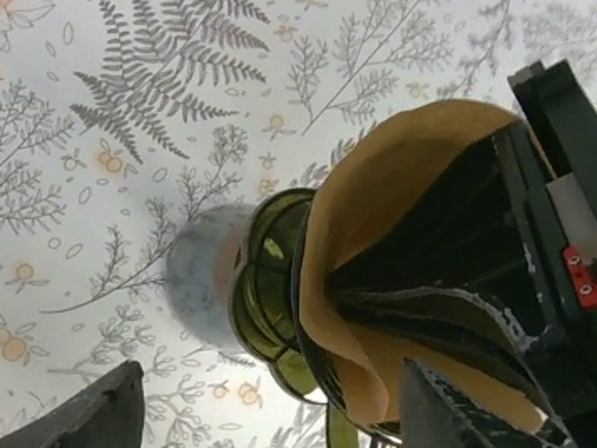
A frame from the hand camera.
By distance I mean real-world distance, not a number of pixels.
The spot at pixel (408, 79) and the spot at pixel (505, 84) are 86 millimeters apart.
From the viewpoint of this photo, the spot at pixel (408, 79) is 466 millimeters away.
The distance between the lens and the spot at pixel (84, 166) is 371 millimeters.
